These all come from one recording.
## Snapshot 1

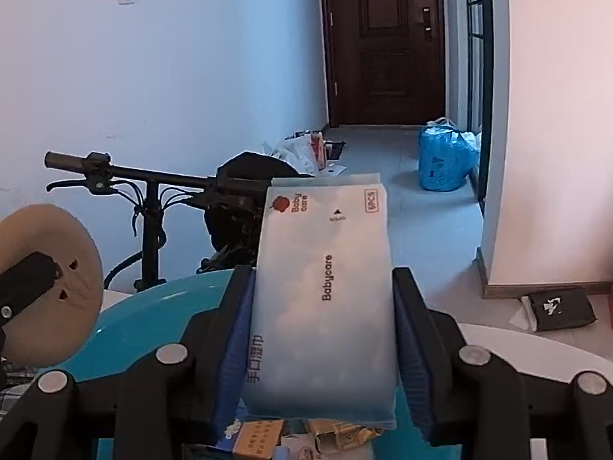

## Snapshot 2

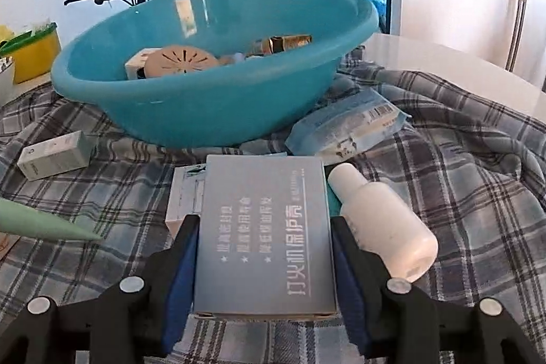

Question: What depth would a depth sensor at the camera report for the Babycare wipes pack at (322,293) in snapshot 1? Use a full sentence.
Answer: The photo places the Babycare wipes pack at (322,293) in snapshot 1 at a depth of 0.11 metres.

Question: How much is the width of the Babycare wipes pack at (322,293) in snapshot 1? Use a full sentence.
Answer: The true width of the Babycare wipes pack at (322,293) in snapshot 1 is 0.04 metres.

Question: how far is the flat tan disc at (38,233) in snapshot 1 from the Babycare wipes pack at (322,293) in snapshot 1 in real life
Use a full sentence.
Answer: The straight-line distance between the Babycare wipes pack at (322,293) in snapshot 1 and the flat tan disc at (38,233) in snapshot 1 is 0.14 metres.

